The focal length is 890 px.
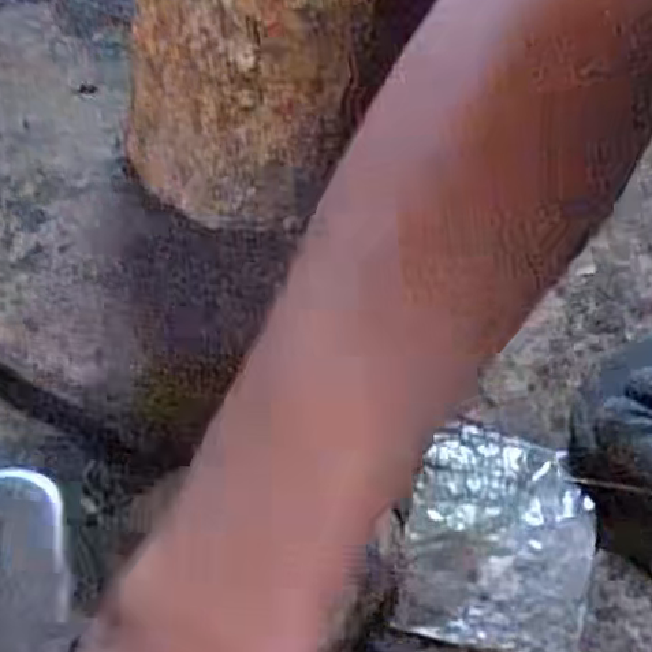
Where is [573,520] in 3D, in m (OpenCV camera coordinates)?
(0.120, 0.095, 0.437)

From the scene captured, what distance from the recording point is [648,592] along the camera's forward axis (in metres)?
0.421

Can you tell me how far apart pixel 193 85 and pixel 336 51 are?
0.083 meters

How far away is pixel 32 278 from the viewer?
51.1cm

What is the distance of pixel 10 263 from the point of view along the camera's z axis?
516 millimetres

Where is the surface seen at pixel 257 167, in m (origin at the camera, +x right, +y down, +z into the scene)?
(-0.039, -0.089, 0.511)

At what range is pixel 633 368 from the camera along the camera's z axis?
474 mm

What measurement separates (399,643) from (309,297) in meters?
0.208

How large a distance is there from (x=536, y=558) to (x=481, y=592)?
0.032 meters

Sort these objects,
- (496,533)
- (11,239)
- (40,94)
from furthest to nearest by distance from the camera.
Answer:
(40,94) > (11,239) > (496,533)

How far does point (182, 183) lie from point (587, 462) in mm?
276

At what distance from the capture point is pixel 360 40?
0.450m

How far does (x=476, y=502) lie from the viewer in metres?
0.439

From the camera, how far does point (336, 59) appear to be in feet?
1.501

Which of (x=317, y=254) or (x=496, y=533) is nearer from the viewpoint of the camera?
(x=317, y=254)

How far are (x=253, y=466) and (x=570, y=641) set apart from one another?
0.739 feet

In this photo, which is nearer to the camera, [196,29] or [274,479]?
[274,479]

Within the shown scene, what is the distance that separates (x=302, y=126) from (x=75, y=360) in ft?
0.576

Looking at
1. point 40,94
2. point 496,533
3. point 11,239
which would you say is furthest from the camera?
point 40,94

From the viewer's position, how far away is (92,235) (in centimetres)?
53.4

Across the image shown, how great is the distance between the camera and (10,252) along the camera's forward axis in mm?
523

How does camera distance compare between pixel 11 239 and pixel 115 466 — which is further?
pixel 11 239

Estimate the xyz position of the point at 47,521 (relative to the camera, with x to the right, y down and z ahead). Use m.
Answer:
(-0.111, 0.078, 0.346)
